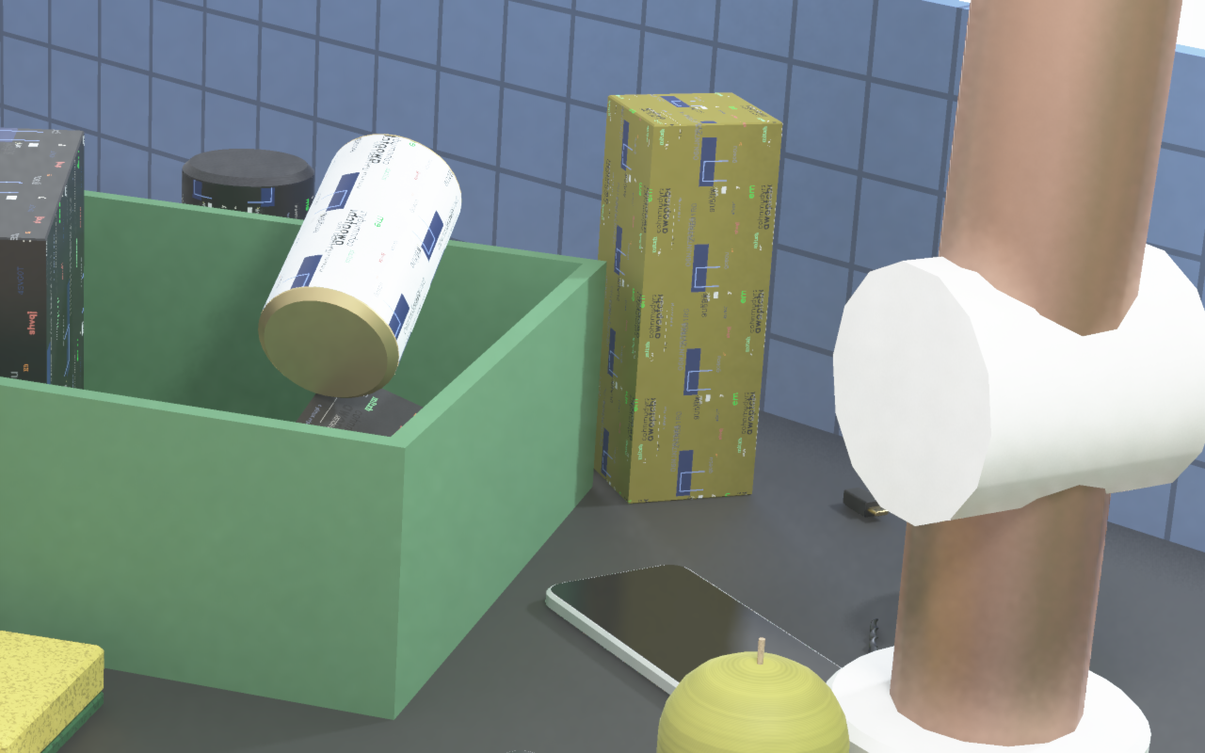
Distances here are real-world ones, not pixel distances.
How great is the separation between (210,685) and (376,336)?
17.7 cm

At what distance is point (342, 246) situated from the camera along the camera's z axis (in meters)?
1.28

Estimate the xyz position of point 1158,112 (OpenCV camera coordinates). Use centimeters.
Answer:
(20.4, -9.7, 104.0)

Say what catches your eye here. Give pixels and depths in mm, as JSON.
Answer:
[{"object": "plug", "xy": [862, 503], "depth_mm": 1430}]

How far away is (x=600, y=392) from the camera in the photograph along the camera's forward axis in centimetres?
145.7

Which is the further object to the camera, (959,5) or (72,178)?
(959,5)

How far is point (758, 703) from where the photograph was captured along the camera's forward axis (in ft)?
3.48

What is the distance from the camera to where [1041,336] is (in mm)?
1043

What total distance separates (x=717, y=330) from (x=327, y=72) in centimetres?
63.1

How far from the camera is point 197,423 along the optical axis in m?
1.16

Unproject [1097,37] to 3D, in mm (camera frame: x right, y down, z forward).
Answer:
(177, -121, 1012)

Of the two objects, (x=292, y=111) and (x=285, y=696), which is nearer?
(x=285, y=696)

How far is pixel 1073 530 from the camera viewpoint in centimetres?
108.1

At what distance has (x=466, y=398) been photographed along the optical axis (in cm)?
120.9

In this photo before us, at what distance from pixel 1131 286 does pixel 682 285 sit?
0.37 metres

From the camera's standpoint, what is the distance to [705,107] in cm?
140.8

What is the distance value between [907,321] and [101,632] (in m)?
0.38
